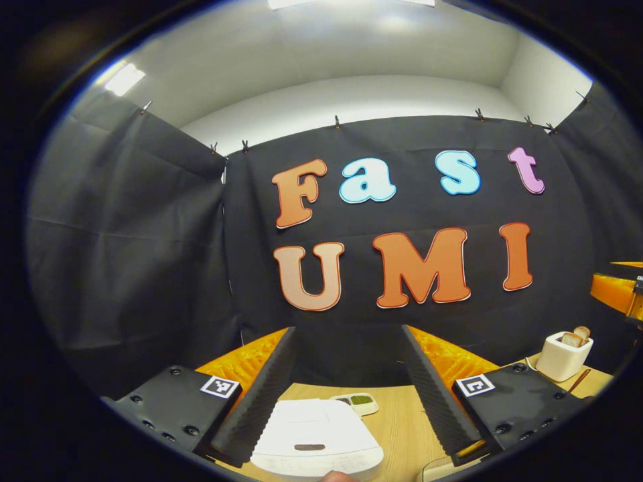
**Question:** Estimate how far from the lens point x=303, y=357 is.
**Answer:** Close to 822 mm.

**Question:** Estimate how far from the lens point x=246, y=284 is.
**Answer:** Close to 1008 mm.

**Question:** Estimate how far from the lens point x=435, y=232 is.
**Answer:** Close to 701 mm.

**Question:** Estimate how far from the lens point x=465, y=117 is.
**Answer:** Close to 767 mm.

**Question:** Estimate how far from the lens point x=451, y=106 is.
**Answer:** Close to 1223 mm.

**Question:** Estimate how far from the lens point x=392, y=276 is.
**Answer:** Close to 723 mm.

